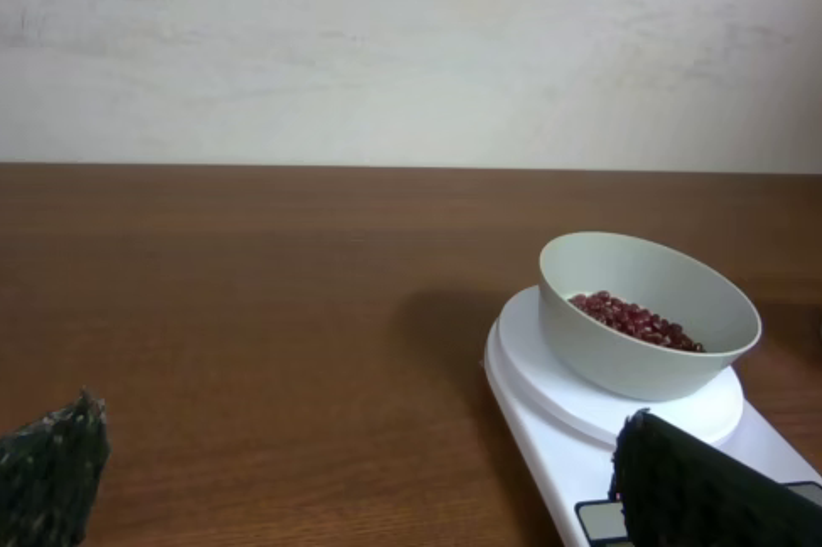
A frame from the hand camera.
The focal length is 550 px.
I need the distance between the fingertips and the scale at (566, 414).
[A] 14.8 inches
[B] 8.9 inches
[B] 8.9 inches

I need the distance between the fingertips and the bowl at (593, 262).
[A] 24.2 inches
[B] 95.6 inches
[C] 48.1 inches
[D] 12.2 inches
[D] 12.2 inches

